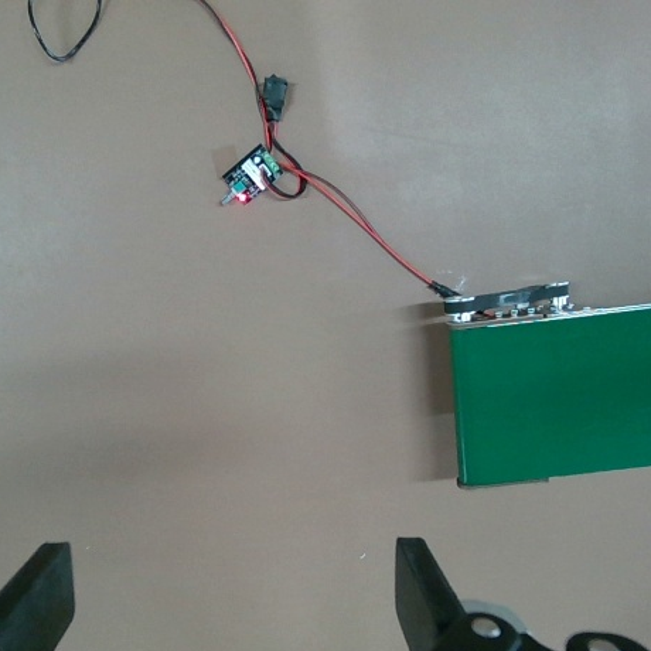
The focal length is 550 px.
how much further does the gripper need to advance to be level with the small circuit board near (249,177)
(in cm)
37.5

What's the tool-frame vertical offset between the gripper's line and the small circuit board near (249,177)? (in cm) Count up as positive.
19.0

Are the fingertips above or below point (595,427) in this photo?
below

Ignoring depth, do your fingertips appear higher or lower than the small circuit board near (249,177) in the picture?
lower

